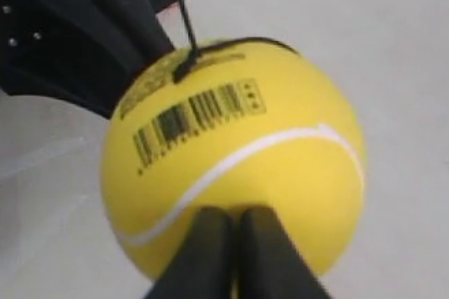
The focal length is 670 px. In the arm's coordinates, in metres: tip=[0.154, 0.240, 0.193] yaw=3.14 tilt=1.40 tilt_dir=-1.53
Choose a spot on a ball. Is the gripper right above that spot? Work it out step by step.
Ball: at (234, 154)
Going straight down, the gripper lands at: (239, 254)
Error right in the image ≈ 0.003 m
Error up in the image ≈ 0.005 m
Image right, in the arm's axes = (cos(yaw), sin(yaw)) = (cos(3.14), sin(3.14)) = (-1.000, 0.002)
Image up, in the arm's axes = (-sin(yaw), cos(yaw)) = (-0.002, -1.000)
Move = error right × image right + error up × image up = 0.003 × (-1.000, 0.002) + 0.005 × (-0.002, -1.000) = (-0.003, -0.005) m
Goal = tip + move = (0.154, 0.240) + (-0.003, -0.005) = (0.151, 0.235) m
Length of the move = √((-0.003)² + (-0.005)²) = 0.006 m
Lined up (within 0.02 m)? 0.006 < 0.02, so yes
